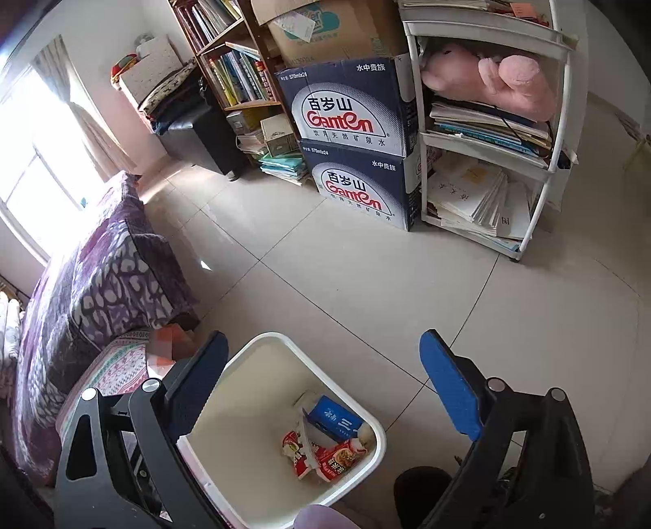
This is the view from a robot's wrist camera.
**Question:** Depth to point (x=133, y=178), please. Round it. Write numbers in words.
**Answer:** one hundred eleven centimetres

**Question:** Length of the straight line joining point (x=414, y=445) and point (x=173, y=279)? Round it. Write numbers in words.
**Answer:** sixty-five centimetres

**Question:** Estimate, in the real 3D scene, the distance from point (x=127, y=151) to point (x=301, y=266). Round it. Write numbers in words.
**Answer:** two hundred twenty centimetres

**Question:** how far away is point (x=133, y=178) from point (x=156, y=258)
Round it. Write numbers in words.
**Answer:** one hundred nine centimetres

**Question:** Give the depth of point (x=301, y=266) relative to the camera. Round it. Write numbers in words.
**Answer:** seventy-one centimetres

